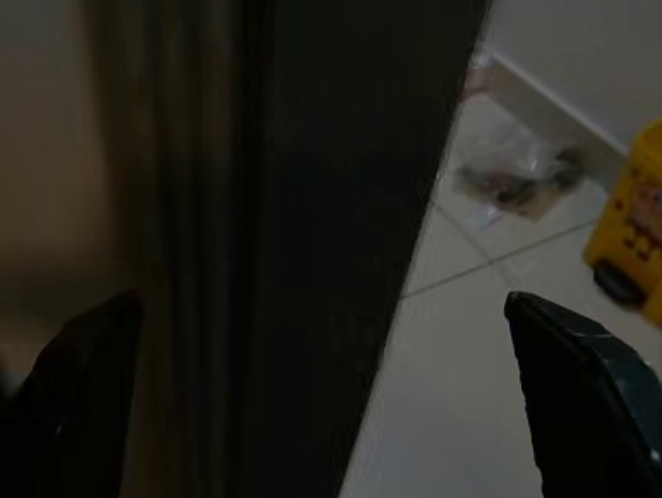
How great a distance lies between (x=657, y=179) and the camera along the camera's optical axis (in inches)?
38.63

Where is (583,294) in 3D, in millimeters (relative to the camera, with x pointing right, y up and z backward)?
(388, -70, -1092)

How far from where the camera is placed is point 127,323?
0.393ft

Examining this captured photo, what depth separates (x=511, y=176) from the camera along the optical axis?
119.0 centimetres

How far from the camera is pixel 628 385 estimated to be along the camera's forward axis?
80 millimetres

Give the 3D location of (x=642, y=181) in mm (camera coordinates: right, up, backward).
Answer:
(437, 96, -1002)

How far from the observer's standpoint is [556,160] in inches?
48.12

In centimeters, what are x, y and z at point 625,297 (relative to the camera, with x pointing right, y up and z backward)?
(44.2, -7.4, -107.5)

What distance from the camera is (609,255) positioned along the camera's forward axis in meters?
1.087

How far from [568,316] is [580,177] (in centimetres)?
122.1

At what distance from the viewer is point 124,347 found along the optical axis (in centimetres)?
9.9

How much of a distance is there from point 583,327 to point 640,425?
2.1cm

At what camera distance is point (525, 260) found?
1.122m

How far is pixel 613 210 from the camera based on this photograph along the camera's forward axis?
1.058 m
